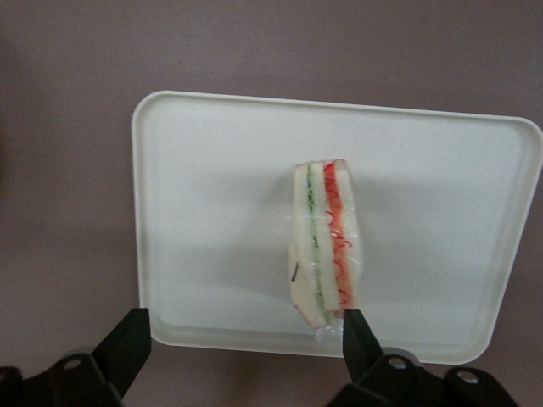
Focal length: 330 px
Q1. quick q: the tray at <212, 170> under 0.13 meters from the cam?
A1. No

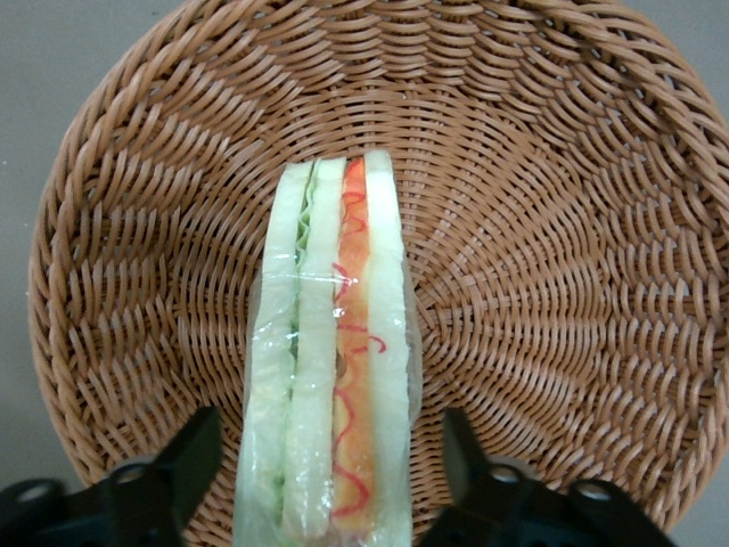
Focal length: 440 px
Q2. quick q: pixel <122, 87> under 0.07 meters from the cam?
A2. No

